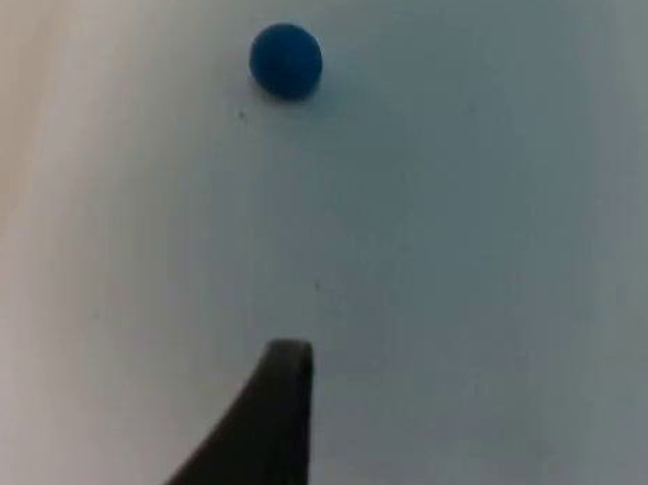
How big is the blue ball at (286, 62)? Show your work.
Actual size ≈ 4.3 cm
Edges: (286, 24), (286, 98)
Size in pixels = 98 - 24 = 74 px
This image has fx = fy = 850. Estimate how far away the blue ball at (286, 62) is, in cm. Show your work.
Distance = focal length × actual size / size in pixels = 850 × 4.3 / 74 = 49.4 cm
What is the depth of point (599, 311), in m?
0.429
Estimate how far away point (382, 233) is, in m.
0.460
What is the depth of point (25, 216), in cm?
47.9
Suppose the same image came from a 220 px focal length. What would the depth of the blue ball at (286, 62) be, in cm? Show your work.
Distance = focal length × actual size / size in pixels = 220 × 4.3 / 74 = 12.8 cm
